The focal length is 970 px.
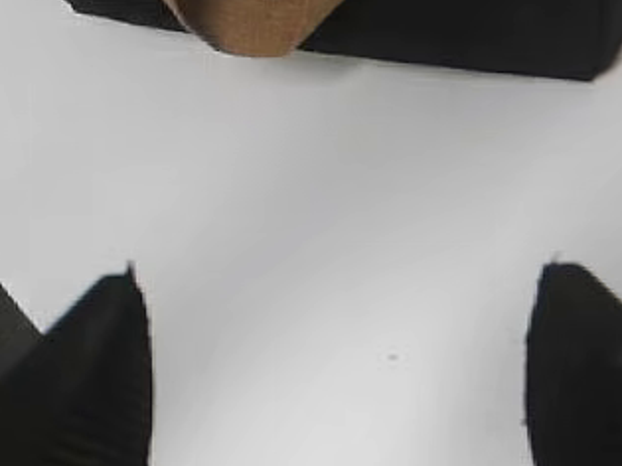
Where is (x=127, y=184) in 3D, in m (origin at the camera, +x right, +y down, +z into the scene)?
(-0.080, -0.021, 0.428)

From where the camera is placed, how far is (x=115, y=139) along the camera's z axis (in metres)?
0.433

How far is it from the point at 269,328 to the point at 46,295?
0.103m

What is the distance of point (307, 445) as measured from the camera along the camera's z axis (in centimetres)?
38.7

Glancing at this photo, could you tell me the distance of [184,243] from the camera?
1.365ft

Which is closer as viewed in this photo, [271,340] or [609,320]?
[609,320]

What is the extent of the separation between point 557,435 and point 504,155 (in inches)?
11.19

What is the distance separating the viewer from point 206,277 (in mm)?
411

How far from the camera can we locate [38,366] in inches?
3.78

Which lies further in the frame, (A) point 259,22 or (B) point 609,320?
(A) point 259,22

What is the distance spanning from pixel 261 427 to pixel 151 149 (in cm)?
12.9

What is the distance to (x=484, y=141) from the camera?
38.6cm

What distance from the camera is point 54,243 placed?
433 millimetres

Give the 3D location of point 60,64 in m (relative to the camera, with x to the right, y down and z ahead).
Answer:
(-0.116, -0.078, 0.448)

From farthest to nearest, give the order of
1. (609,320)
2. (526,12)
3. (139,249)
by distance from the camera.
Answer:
1. (139,249)
2. (526,12)
3. (609,320)

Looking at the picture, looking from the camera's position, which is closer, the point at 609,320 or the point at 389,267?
the point at 609,320

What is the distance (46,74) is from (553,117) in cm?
23.1

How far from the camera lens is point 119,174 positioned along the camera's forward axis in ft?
1.411

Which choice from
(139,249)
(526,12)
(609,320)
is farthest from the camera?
(139,249)

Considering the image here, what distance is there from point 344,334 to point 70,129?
0.159 meters

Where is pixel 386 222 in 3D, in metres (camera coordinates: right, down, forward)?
(0.030, -0.004, 0.393)

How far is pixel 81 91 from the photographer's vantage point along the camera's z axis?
44.2 cm
